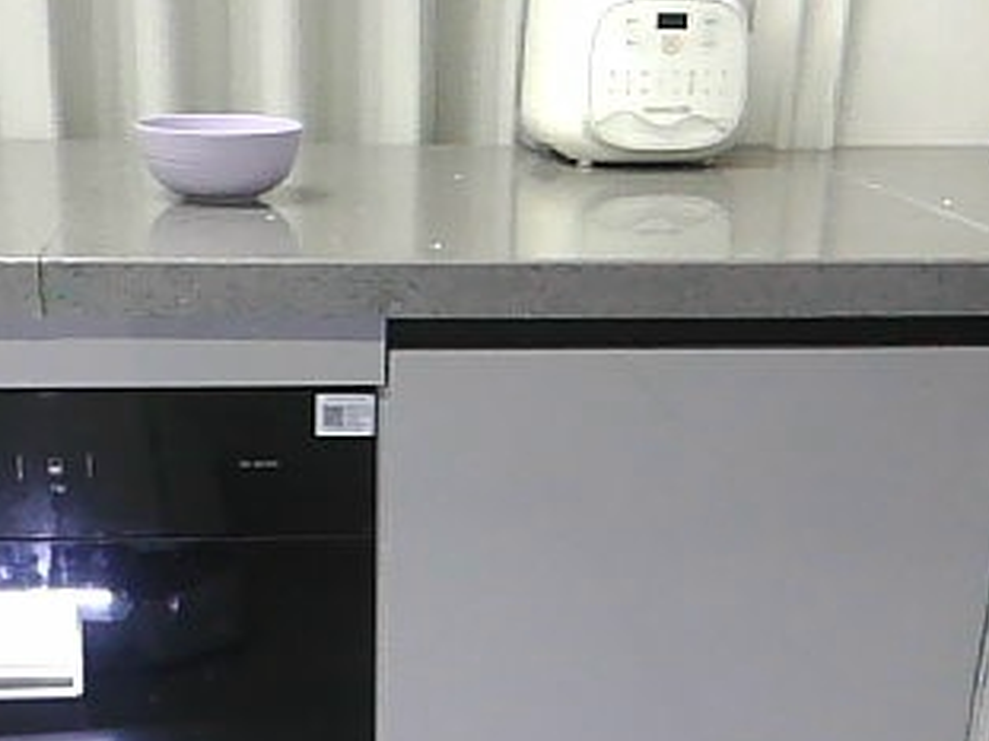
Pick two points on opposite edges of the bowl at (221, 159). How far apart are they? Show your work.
Actual size: about 11.5 cm
Edge pixels: (144, 159), (294, 159)
Size in the image = 294 - 144 = 150 px
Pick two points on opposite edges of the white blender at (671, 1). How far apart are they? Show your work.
Actual size: about 20.5 cm
Edge pixels: (529, 1), (752, 1)
Size in the image = 752 - 529 = 223 px
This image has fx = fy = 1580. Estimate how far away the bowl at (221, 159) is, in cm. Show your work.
Depth = focal length * actual size / size in the image = 1580 * 11.5 / 150 = 121.1 cm
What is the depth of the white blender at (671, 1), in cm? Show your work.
Depth = focal length * actual size / size in the image = 1580 * 20.5 / 223 = 145.2 cm
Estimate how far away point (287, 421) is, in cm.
106.9
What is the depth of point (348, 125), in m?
1.60
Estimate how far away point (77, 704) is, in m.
1.14
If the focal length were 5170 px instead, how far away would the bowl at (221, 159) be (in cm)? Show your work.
Depth = focal length * actual size / size in the image = 5170 * 11.5 / 150 = 396.4 cm
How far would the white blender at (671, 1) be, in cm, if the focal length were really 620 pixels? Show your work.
Depth = focal length * actual size / size in the image = 620 * 20.5 / 223 = 57.0 cm
